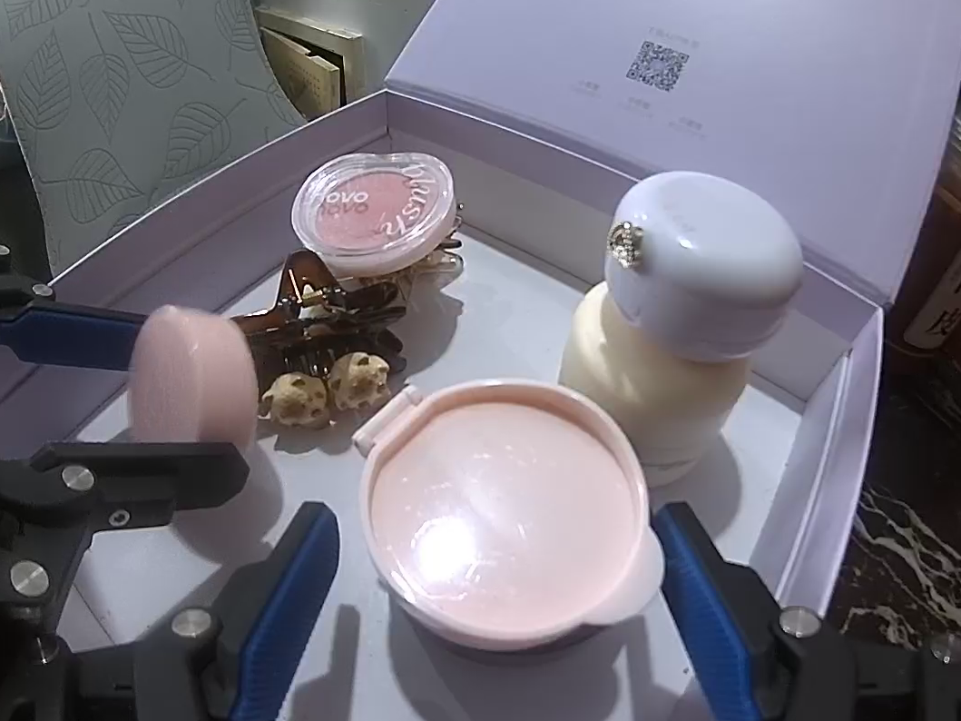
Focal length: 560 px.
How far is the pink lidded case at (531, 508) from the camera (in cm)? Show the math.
True size ≈ 5.8 cm
Edge pixels: (367, 545), (646, 483)
Size in the image = sqrt((646 - 367)^2 + (545 - 483)^2) = 286 px
Depth = focal length * true size / size in the image = 560 * 5.8 / 286 = 11.4 cm
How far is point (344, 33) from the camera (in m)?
0.726
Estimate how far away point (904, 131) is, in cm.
14.8
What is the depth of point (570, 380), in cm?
15.8
